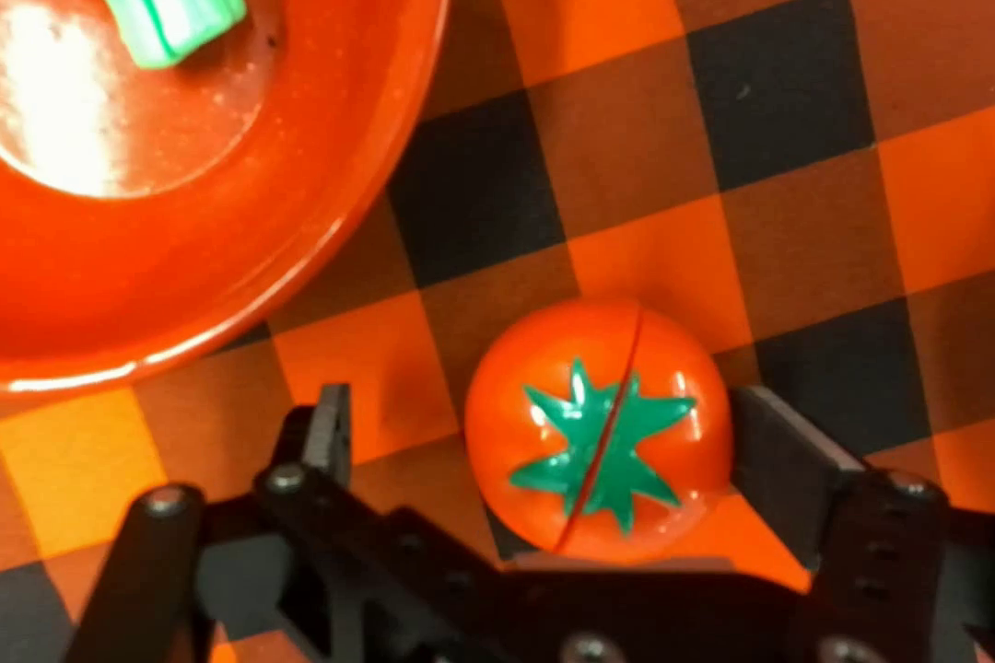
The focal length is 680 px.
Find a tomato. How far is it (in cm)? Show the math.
Location: (600, 429)
Endpoints: (465, 430), (731, 430)
Size in the image = 731 - 465 = 266 px
Actual size: about 5.9 cm
Depth = focal length * actual size / size in the image = 680 * 5.9 / 266 = 15.1 cm
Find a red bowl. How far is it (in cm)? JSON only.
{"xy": [84, 205], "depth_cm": 17.1}
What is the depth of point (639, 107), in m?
0.174
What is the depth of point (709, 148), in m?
0.175
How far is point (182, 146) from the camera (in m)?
0.172
